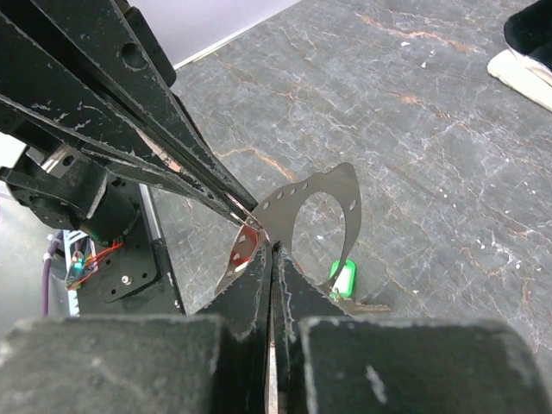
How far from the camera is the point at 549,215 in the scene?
33.5cm

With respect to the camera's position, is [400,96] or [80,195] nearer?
[80,195]

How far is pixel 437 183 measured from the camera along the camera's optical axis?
1.243ft

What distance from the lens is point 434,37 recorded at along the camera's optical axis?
1.549 ft

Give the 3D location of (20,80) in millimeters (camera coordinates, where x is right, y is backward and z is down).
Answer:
(-75, -109, -37)

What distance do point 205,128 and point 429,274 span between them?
1.099 feet

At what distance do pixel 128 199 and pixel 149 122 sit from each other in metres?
0.34

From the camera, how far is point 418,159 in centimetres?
39.7

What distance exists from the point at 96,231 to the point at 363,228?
0.29m

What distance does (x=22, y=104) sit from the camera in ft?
0.37

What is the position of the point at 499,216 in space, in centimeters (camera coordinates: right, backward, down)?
(20.9, -34.6, 0.9)

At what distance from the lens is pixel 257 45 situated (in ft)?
1.83

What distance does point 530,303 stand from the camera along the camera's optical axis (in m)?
0.31

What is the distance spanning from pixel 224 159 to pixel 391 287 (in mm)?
251

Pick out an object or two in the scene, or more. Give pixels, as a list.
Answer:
- green key (341,278)

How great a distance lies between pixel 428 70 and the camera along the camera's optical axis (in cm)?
45.0

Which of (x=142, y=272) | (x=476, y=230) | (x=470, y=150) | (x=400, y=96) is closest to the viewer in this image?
(x=476, y=230)

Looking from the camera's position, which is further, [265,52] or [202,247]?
[265,52]
